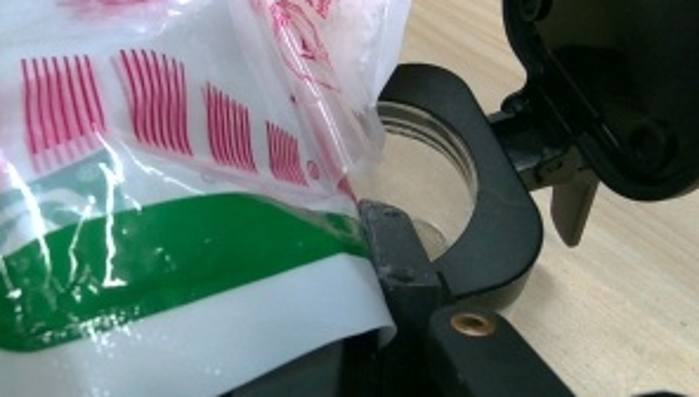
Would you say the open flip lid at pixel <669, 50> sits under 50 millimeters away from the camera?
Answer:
no
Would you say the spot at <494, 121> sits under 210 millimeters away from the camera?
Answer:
yes
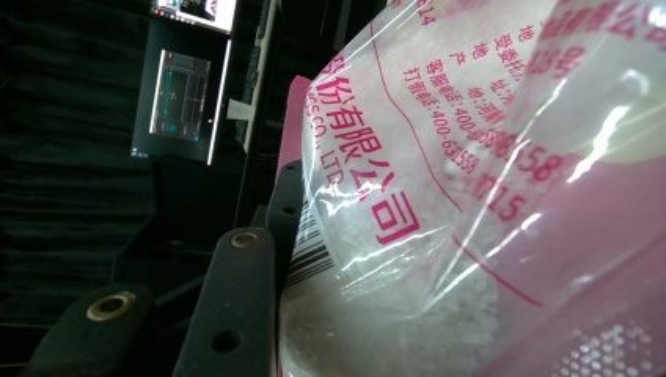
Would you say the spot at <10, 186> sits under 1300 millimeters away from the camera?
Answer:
no
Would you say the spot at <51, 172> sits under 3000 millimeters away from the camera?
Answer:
yes
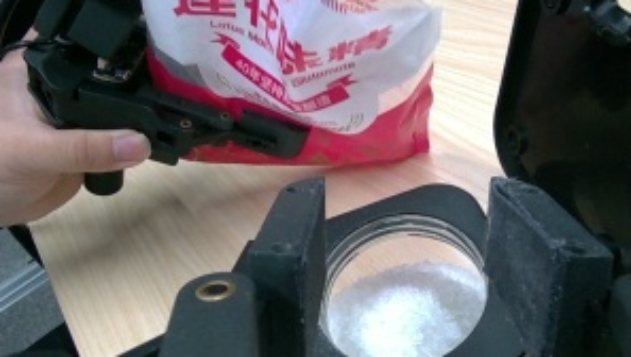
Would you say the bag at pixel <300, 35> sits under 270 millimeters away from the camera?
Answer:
yes
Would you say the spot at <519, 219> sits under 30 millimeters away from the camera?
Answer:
no
